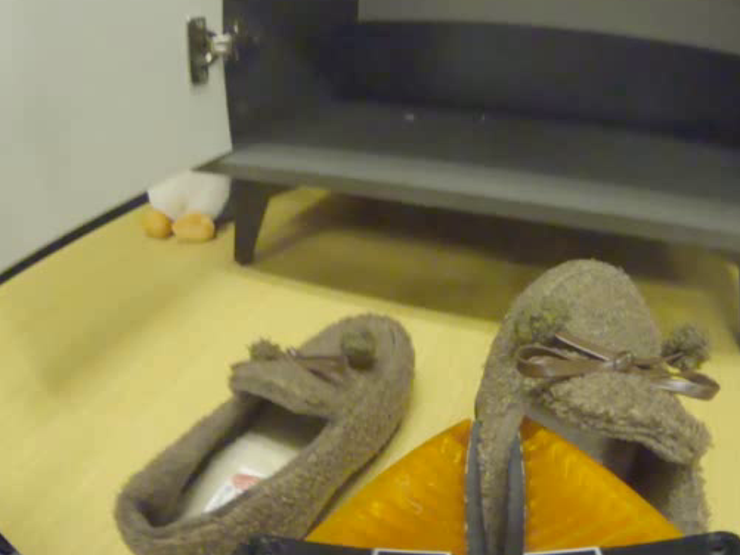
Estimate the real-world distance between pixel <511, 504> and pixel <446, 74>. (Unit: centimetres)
52.7 centimetres.
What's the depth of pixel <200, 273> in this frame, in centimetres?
45.5 centimetres.
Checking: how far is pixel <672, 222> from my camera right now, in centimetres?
23.7 centimetres.
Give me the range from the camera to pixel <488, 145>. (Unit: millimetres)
373 millimetres.
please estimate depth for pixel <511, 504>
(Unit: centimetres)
9.4 centimetres.
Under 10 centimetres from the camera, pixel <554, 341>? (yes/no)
No.
